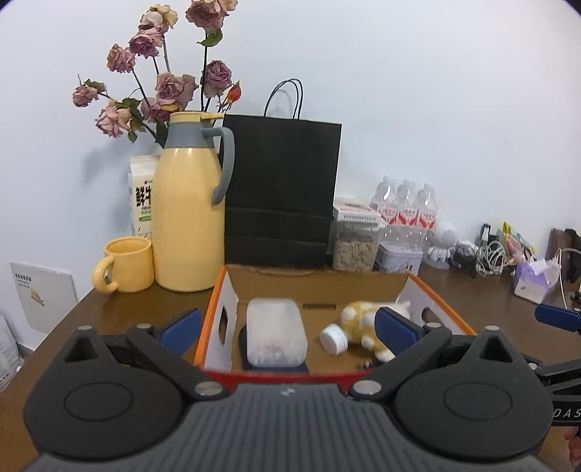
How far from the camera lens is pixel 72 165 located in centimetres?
60.3

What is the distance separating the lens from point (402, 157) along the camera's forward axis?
66.0 centimetres

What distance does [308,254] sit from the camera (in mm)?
603

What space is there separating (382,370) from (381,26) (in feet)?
2.67

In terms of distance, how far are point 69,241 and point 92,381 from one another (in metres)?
0.91

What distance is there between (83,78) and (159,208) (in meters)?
0.59

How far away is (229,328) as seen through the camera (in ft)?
1.14

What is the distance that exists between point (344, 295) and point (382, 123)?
1.513 ft

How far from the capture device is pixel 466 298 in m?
0.52

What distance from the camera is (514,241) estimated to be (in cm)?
70.0

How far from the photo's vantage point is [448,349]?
0.08 meters

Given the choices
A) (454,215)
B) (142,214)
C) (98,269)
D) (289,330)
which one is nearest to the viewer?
(289,330)

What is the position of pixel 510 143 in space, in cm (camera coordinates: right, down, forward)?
(75.3, -33.5, 64.9)

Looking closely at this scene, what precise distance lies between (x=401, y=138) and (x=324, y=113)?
220mm

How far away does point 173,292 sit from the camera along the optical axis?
45.4 centimetres

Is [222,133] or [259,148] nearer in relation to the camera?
[222,133]

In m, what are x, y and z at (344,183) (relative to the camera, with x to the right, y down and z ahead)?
(0.142, -0.152, 0.678)

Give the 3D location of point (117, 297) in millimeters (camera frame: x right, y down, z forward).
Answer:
(-306, 99, 407)

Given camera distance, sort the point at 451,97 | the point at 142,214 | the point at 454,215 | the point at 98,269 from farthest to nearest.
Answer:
the point at 454,215 > the point at 451,97 > the point at 142,214 > the point at 98,269

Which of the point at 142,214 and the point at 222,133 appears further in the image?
the point at 142,214

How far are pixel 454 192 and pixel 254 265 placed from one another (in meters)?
0.62

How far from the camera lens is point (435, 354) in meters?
0.07
